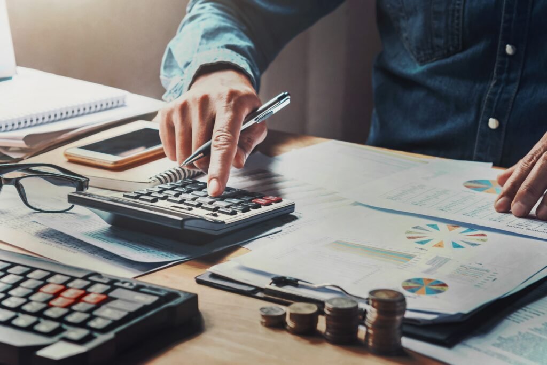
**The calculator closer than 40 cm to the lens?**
no

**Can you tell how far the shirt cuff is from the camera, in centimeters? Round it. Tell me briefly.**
Estimated at 106 cm.

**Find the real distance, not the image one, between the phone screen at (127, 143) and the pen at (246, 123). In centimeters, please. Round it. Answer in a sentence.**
They're about 16 cm apart.

